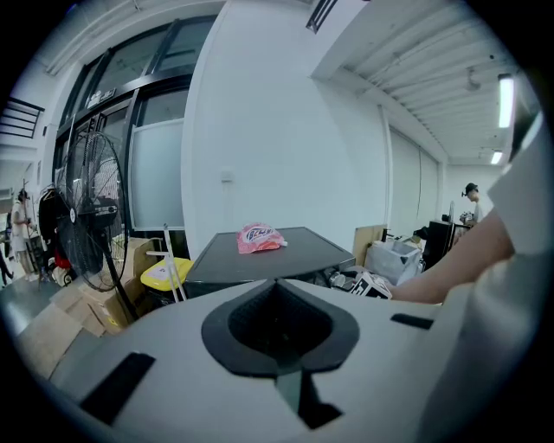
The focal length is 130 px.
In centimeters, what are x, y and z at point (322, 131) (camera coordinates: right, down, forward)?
(44.7, -82.2, 107.2)

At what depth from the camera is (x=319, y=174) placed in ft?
3.732

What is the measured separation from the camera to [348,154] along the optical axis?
3.837 ft

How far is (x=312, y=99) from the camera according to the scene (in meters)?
0.990

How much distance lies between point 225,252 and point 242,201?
0.600 metres

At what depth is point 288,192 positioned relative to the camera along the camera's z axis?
1.108 m

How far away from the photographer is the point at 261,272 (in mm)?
374

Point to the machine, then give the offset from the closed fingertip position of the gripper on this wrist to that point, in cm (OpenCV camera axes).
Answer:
[285,259], offset (2.7, 9.4, 34.3)

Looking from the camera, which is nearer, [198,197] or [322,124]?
[198,197]

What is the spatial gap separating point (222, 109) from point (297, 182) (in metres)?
0.907

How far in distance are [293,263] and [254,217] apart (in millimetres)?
723

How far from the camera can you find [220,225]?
1035mm

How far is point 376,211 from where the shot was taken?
4.518 feet

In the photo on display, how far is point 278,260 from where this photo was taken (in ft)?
1.467

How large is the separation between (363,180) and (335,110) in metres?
0.813

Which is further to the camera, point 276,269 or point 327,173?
point 327,173

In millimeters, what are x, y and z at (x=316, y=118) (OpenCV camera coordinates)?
(389, -945, 1037)

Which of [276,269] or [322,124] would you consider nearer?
[276,269]
